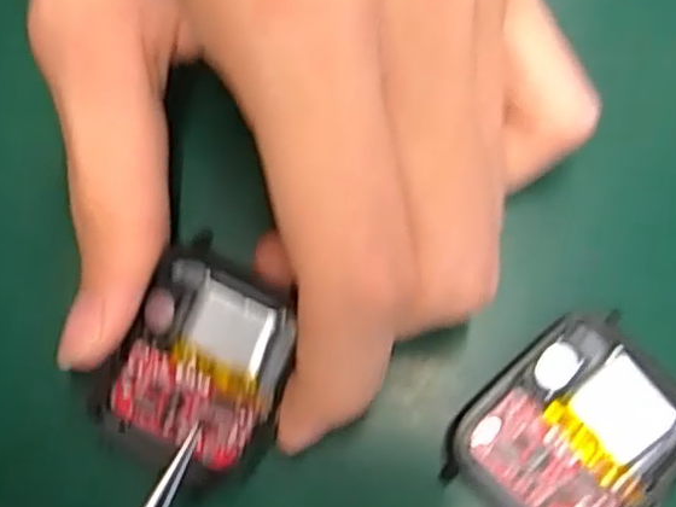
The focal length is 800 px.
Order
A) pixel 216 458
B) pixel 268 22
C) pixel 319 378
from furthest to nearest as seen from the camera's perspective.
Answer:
pixel 216 458
pixel 319 378
pixel 268 22

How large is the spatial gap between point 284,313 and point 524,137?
6.1 cm

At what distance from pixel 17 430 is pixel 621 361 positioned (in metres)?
0.129

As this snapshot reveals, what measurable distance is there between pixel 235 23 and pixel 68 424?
103 millimetres

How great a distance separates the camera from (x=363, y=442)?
0.613 ft

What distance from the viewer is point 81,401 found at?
180mm

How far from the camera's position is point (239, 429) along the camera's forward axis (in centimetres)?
16.1

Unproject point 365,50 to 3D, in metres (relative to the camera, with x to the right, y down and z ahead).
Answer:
(0.004, -0.030, 0.119)

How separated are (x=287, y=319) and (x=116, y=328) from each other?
1.33 inches

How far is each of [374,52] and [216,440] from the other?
85mm

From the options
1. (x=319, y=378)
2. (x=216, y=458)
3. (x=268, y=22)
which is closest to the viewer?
(x=268, y=22)

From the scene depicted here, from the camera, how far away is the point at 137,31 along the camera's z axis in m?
0.149

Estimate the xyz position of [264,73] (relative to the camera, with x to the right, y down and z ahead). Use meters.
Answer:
(-0.011, -0.027, 0.120)

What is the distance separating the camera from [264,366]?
162 millimetres

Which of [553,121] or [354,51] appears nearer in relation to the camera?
[354,51]

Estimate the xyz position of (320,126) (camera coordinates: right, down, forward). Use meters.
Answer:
(-0.003, -0.019, 0.120)

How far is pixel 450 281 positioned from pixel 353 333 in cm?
2.0

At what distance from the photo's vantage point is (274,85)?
0.396ft

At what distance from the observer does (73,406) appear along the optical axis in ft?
0.589

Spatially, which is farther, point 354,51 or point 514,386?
point 514,386

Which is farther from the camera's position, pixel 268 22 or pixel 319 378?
pixel 319 378

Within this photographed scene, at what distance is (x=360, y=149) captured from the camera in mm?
122

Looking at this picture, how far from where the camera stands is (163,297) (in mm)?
163
